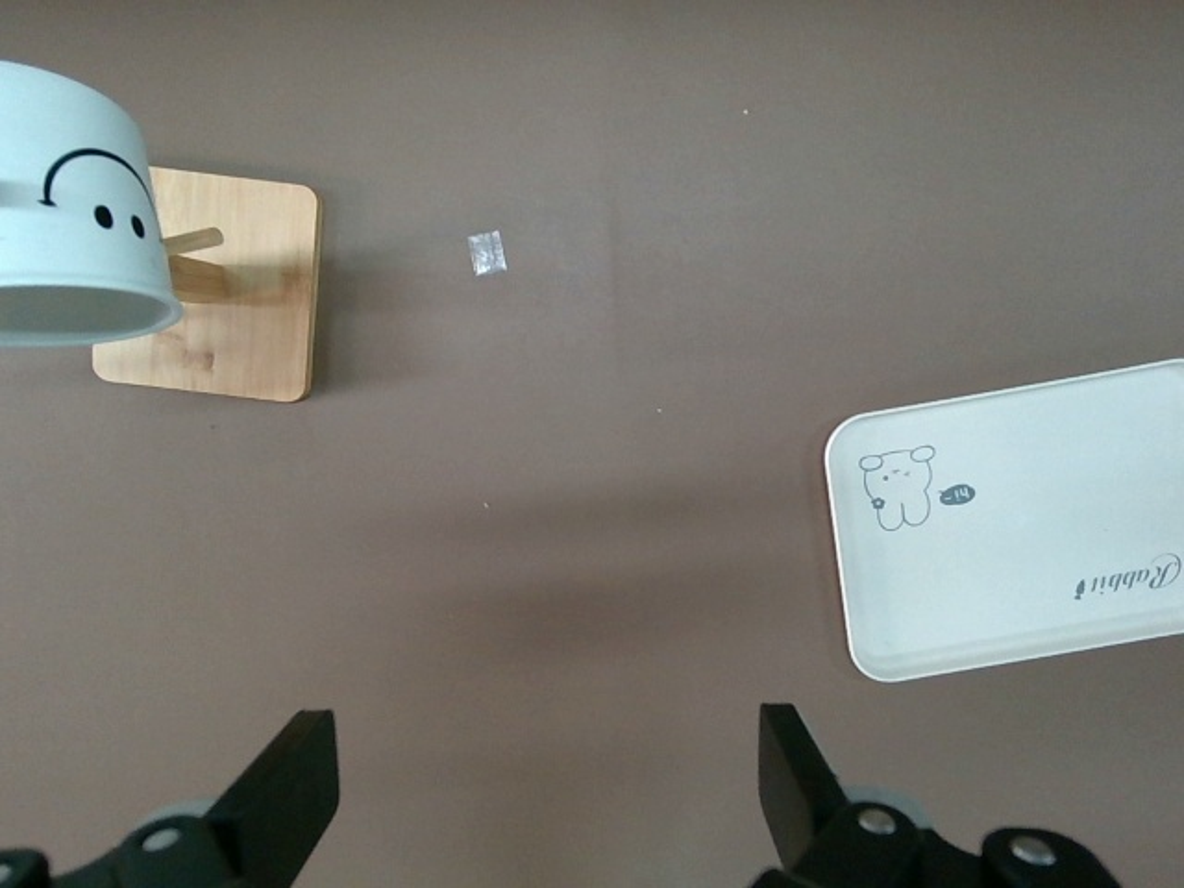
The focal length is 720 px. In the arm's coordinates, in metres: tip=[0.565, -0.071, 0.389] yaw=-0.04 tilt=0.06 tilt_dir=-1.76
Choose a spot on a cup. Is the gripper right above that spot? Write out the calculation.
Cup: at (65, 206)
Spot straight below the gripper: (589, 455)
Error right in the picture ≈ -0.187 m
Error up in the picture ≈ 0.141 m
Picture right, in the arm's axes = (cos(yaw), sin(yaw)) = (cos(-0.04), sin(-0.04)) = (0.999, -0.040)
Picture up, in the arm's axes = (-sin(yaw), cos(yaw)) = (0.040, 0.999)
Move = error right · picture right + error up · picture up = -0.187 · (0.999, -0.040) + 0.141 · (0.040, 0.999) = (-0.181, 0.148) m
Target = tip + move = (0.565, -0.071) + (-0.181, 0.148) = (0.384, 0.077) m
Distance to move = √((-0.181)² + 0.148²) = 0.234 m
Lined up (within 0.02 m)? 0.234 ≥ 0.02, so no
